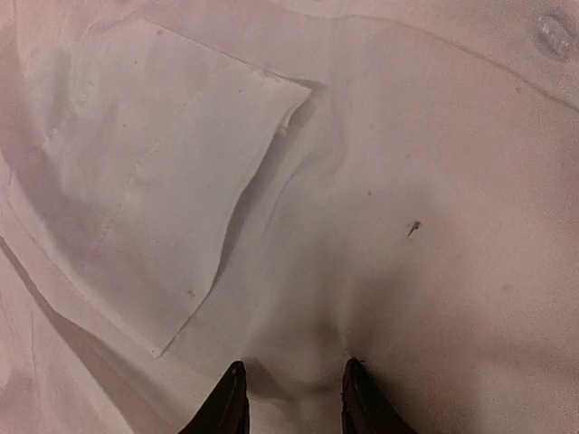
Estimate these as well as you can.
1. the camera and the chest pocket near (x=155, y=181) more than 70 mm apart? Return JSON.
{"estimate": true}
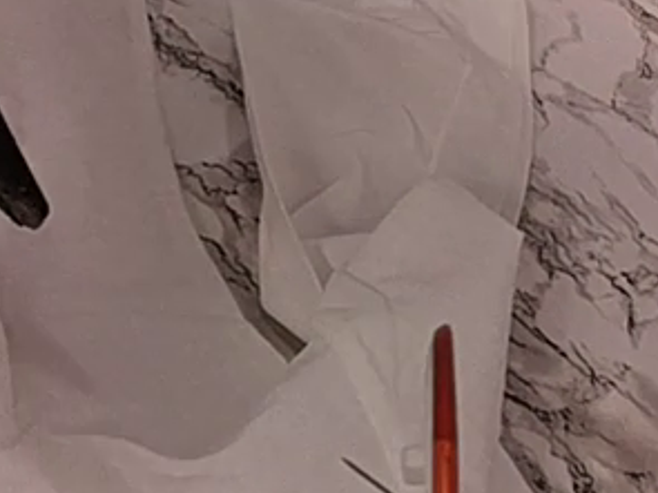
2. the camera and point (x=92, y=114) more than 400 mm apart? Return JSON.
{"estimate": false}
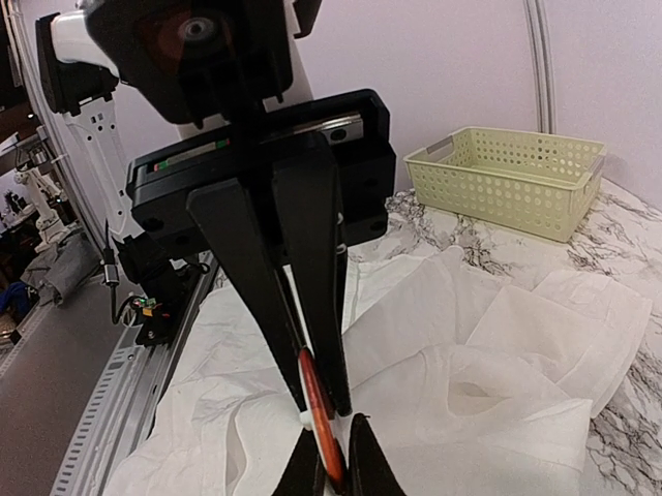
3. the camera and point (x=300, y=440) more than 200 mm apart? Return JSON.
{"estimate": false}
